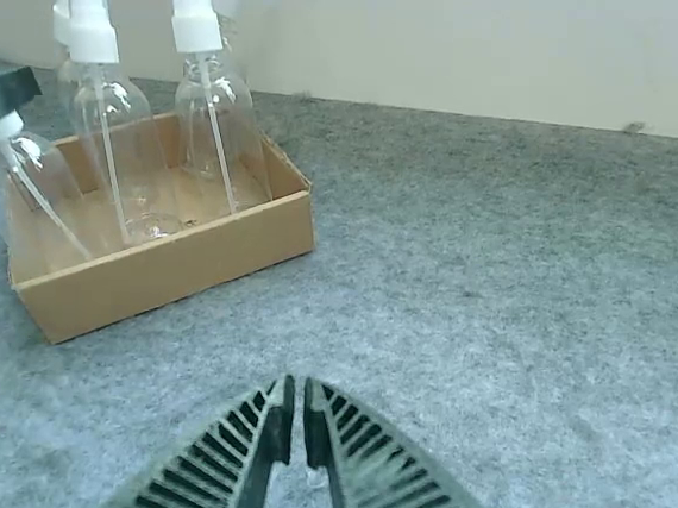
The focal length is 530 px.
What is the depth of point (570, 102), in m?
0.396
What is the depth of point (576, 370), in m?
0.241
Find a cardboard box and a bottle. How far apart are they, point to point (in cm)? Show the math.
Cardboard box: pixel (88, 296), depth ≈ 26.5 cm
Bottle: pixel (112, 119), depth ≈ 28.3 cm
Gap in the image plane ≈ 9.3 cm
Depth gap = 28.3 − 26.5 = 1.8 cm
Total distance = √(gap in the image plane² + depth gap²) = √(9.3² + 1.8²) = 9.5 cm
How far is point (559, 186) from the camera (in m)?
0.349
